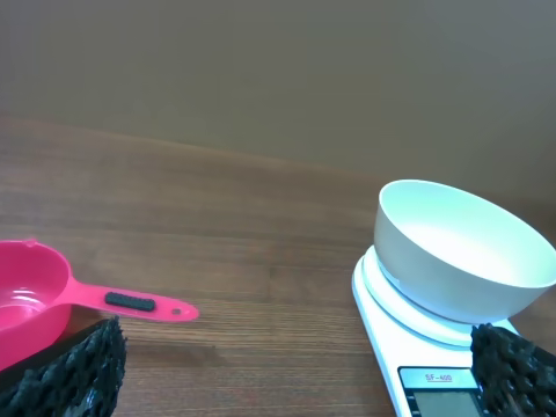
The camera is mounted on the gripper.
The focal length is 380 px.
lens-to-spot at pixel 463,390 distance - 27.5 cm.
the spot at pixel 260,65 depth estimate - 55.8 cm.
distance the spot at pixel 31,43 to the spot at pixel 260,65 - 30.3 cm.
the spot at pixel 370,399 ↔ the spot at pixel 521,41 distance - 58.6 cm.
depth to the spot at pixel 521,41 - 55.8 cm.
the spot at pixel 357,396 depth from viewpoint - 27.9 cm.
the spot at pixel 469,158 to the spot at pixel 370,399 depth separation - 38.5 cm.
